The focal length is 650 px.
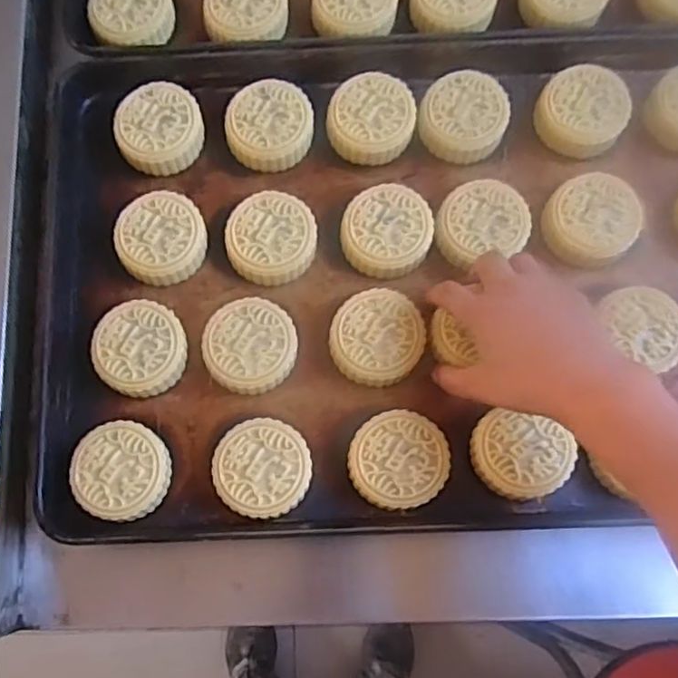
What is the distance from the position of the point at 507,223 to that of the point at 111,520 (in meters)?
0.375

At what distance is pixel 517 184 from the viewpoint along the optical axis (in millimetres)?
570

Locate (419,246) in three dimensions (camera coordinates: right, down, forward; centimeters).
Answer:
(6.1, -6.9, 52.6)

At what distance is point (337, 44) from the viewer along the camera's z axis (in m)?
0.576

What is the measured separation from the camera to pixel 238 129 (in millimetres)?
551

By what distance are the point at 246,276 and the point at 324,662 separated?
0.953 meters

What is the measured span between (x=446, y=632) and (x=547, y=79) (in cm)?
105.8

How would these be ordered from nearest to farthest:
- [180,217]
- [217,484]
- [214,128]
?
1. [217,484]
2. [180,217]
3. [214,128]

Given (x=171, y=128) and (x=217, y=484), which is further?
(x=171, y=128)

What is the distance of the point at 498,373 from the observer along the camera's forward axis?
17.05 inches

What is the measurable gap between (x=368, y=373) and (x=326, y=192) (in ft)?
0.554

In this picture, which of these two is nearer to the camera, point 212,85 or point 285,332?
point 285,332

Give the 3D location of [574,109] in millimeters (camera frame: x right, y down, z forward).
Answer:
(187, -181, 568)

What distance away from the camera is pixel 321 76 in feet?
1.891

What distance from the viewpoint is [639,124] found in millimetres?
596

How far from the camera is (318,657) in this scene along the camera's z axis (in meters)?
1.201

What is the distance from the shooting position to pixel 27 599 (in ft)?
1.526

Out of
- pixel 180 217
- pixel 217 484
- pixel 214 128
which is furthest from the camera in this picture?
pixel 214 128

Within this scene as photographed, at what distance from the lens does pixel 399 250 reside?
0.522 m

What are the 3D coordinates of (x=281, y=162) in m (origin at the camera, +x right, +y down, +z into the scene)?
(-0.049, -0.142, 0.555)

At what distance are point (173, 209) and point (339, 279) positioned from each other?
0.469 ft

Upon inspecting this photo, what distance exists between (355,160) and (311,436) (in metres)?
0.236
